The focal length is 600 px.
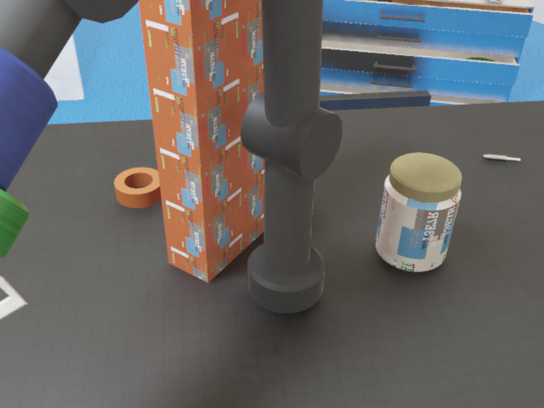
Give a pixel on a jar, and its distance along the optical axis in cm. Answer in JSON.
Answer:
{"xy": [418, 211], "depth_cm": 54.3}

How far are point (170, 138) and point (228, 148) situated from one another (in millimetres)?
52

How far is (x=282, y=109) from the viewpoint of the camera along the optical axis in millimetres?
435

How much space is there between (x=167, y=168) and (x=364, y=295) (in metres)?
0.219

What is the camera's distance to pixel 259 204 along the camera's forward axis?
1.997 feet

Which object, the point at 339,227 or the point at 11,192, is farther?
the point at 11,192

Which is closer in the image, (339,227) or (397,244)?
(397,244)

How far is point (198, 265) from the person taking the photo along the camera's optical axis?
0.569m

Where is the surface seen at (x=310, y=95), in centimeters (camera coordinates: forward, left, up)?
(43.2, -2.8, 7.8)

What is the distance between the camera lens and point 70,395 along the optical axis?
0.473 meters

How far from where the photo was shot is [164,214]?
0.559 m

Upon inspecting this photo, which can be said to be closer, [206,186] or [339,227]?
[206,186]

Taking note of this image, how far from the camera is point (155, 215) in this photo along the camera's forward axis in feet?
2.163

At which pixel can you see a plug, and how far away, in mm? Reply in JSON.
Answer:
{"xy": [499, 158], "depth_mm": 758}

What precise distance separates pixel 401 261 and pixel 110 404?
295 millimetres

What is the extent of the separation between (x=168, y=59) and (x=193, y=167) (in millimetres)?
93

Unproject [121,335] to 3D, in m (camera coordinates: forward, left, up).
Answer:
(0.522, 0.131, -0.114)

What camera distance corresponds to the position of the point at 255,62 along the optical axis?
511 mm

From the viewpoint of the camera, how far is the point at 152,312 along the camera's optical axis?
545 millimetres
